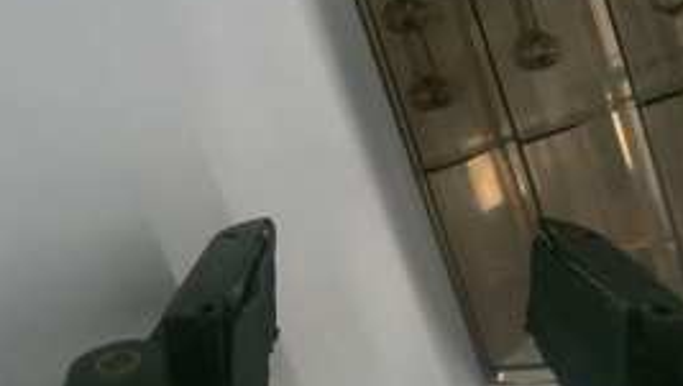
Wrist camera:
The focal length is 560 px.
Q: Point to a drawer knob, then give the depth in cm.
A: 535,47, 15.9 centimeters
Q: Distance of the spot at pixel 574,267 from the lens, in cm? Leave out the unit.
A: 8.4
